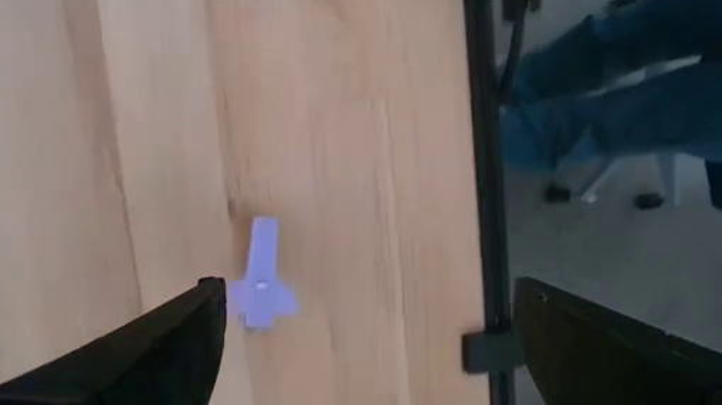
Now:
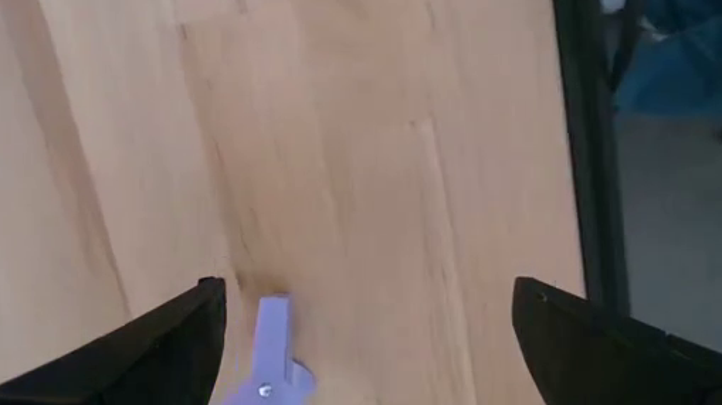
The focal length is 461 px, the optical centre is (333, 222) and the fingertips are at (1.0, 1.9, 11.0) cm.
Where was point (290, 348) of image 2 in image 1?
[279, 259]
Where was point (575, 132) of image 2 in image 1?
[476, 127]
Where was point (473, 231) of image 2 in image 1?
[408, 194]
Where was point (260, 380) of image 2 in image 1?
[257, 279]
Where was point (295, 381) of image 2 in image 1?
[283, 284]
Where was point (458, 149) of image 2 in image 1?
[402, 127]
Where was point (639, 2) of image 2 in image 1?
[520, 40]
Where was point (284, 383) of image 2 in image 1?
[277, 282]
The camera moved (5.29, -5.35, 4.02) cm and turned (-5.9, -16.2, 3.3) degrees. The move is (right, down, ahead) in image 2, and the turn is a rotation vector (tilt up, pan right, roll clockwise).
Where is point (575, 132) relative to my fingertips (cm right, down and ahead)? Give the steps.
Same point in image 1: (476, 127)
Lens distortion: small
Without the rotation = (476, 127) rotated by (5.9, 16.2, -3.3) degrees = (636, 44)
Parallax in y = 44 - 132 = -88 px
Pixels from centre = 44 - 222 = -178 px
Depth = (focal length * move down - pixels from centre * move ahead) / parallax = (461 * (-5.35) - (-178) * 4.02) / (-88) = (-2466.35 - (-715.56)) / (-88) = -1750.79 / (-88) = 19.9 cm
Right of the camera: about 10.6 cm
Down from the camera: about -4.0 cm
From the fingertips = (right, down, depth) - fingertips = (10.6, -4.0, 19.9) - (1.0, 1.9, 11.0) = (9.6, -5.9, 8.9) cm
Between the fingers? no
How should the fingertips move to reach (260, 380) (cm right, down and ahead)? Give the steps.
Same point in image 1: (257, 279)
Lens distortion: small
Without the rotation = (257, 279) rotated by (5.9, 16.2, -3.3) degrees = (390, 231)
Parallax in y = 231 - 380 = -149 px
Pixels from centre = 231 - 222 = 9 px
Depth = (focal length * move down - pixels from centre * move ahead) / parallax = (461 * (-5.35) - 9 * 4.02) / (-149) = (-2466.35 - 36.18) / (-149) = -2502.53 / (-149) = 16.8 cm
Right of the camera = (x - centre x) * depth / focal length = (260 - 333) * 16.8 / 461 = -2.7 cm
Down from the camera = (y - centre y) * depth / focal length = (380 - 222) * 16.8 / 461 = 5.8 cm
From the fingertips = (right, down, depth) - fingertips = (-2.7, 5.8, 16.8) - (1.0, 1.9, 11.0) = (-3.7, 3.9, 5.8) cm
Between the fingers? no
